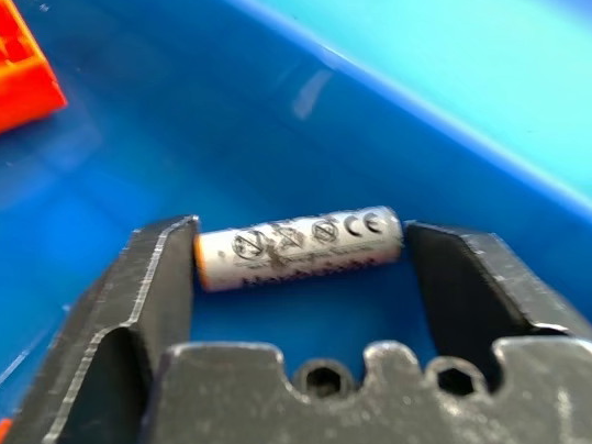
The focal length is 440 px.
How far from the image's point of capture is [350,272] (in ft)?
0.357

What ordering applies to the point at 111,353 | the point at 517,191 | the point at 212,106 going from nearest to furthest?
1. the point at 111,353
2. the point at 517,191
3. the point at 212,106

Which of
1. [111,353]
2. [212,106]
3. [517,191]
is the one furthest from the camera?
[212,106]

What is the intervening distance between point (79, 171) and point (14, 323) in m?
0.045

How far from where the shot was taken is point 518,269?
0.073 m

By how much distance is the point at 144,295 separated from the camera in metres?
0.065

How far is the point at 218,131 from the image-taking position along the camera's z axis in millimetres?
126

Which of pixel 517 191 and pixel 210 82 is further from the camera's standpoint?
pixel 210 82

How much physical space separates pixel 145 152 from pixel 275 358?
88mm

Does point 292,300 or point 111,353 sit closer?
point 111,353

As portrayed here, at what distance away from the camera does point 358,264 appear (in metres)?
0.104

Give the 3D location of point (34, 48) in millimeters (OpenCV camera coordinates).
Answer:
(-69, -46, 110)

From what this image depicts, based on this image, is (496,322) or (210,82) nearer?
(496,322)

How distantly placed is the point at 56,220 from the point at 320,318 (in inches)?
2.98

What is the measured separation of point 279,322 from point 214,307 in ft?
0.053

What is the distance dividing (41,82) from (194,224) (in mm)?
60

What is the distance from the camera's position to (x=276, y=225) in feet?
0.338

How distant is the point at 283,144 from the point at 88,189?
0.057m

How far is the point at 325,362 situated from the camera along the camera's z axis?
0.206ft

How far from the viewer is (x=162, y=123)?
129 mm

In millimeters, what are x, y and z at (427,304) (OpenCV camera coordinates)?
(27, 17, 91)

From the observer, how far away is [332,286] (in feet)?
0.354

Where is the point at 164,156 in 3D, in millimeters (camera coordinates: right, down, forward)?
(-38, -19, 124)
